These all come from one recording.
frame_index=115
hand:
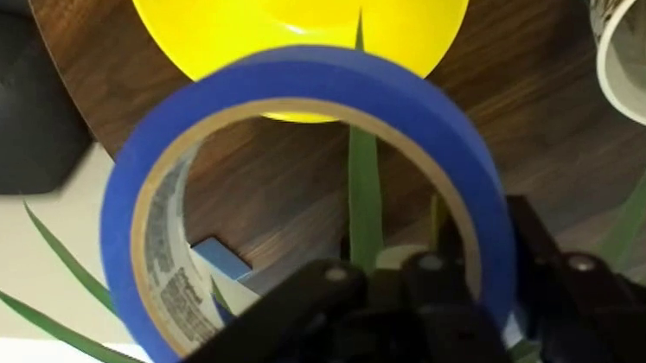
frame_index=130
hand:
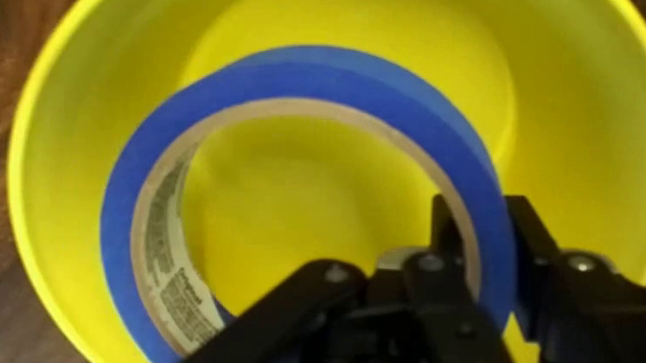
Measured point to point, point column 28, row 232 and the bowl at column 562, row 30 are 150 millimeters apart.
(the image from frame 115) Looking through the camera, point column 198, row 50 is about 363 millimeters away.
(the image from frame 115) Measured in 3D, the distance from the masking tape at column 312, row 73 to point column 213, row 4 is 261 millimeters.
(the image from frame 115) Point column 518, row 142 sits 444 millimeters from the camera.
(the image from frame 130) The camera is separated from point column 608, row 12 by 143 millimeters.
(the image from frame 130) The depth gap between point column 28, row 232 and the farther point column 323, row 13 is 38 millimeters.
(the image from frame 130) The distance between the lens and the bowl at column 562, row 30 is 170 millimeters.
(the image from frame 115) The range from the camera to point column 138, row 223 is 157 millimeters.
